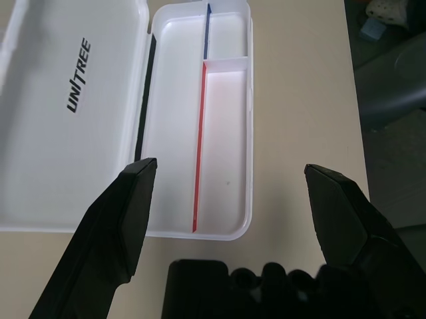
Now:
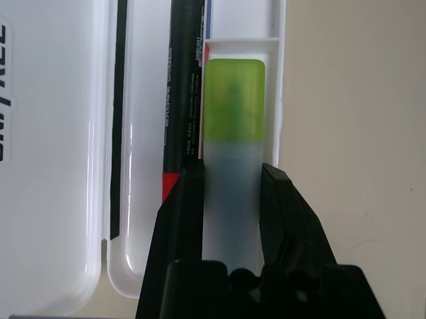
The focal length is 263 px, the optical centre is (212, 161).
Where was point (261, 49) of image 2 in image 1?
[239, 64]
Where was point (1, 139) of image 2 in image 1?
[77, 100]
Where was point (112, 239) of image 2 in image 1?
hidden
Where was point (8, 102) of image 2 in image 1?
[84, 82]
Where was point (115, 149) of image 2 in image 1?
[141, 129]
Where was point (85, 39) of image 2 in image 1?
[128, 61]
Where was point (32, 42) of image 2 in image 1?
[101, 55]
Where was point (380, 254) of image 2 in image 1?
hidden
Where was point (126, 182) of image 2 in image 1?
[147, 151]
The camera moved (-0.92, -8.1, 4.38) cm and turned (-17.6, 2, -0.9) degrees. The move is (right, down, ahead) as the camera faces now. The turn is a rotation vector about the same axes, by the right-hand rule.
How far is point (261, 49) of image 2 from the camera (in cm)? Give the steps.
Same point in image 1: (239, 64)
Lens distortion: small
Without the rotation = (239, 64) rotated by (17.6, -2, 0.9) degrees = (236, -42)
Parallax in y = -42 - 49 = -91 px
Pixels from centre = -42 - 161 = -203 px
Depth = (focal length × move down - pixels from centre × move ahead) / parallax = (263 × (-8.1) - (-203) × 4.38) / (-91) = (-2130.3 - (-889.14)) / (-91) = -1241.16 / (-91) = 13.6 cm
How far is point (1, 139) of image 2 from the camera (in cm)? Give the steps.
Same point in image 1: (77, 100)
Lens distortion: small
Without the rotation = (77, 100) rotated by (17.6, -2, 0.9) degrees = (48, 0)
Parallax in y = 0 - 139 = -139 px
Pixels from centre = 0 - 161 = -161 px
Depth = (focal length × move down - pixels from centre × move ahead) / parallax = (263 × (-8.1) - (-161) × 4.38) / (-139) = (-2130.3 - (-705.18)) / (-139) = -1425.12 / (-139) = 10.3 cm
